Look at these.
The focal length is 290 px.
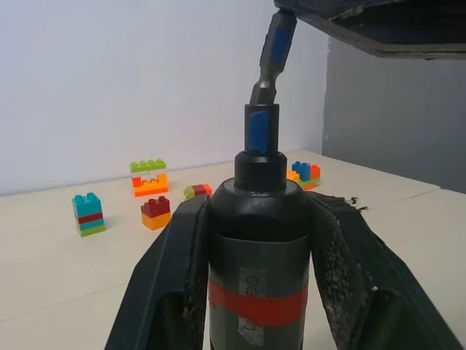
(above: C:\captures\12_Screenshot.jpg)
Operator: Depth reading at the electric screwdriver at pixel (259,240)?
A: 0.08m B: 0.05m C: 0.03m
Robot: A
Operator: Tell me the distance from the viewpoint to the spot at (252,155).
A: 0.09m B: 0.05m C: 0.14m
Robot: A
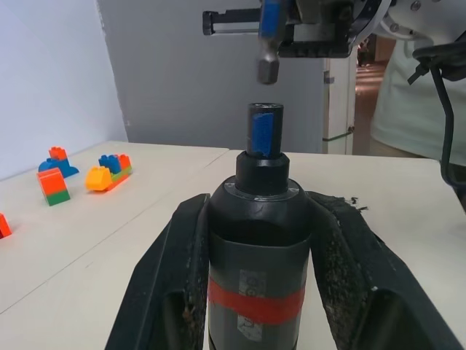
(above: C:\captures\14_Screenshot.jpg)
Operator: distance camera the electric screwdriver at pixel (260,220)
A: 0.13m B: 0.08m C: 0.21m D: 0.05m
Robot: B
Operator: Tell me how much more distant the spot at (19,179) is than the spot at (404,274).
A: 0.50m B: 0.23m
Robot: A
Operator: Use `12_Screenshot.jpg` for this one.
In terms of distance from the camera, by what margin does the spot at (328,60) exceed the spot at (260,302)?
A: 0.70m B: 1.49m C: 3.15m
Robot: A
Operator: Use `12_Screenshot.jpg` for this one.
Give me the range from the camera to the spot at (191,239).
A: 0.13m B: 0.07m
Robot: B
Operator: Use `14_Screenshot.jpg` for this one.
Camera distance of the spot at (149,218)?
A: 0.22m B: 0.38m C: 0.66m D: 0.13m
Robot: B
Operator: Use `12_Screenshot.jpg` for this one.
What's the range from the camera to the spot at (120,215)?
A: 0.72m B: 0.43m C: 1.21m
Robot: B
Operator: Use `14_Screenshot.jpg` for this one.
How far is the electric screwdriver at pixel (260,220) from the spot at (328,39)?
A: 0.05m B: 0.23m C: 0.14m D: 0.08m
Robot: C
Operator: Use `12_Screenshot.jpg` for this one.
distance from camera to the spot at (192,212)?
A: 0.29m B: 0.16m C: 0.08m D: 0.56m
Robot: C
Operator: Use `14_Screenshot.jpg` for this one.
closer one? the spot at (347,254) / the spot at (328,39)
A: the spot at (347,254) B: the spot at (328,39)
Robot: A
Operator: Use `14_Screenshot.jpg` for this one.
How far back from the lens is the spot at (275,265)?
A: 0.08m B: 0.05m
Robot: A
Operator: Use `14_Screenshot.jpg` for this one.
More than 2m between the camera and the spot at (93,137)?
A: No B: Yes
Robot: A
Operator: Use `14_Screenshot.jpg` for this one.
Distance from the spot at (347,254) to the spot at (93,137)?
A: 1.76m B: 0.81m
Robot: B
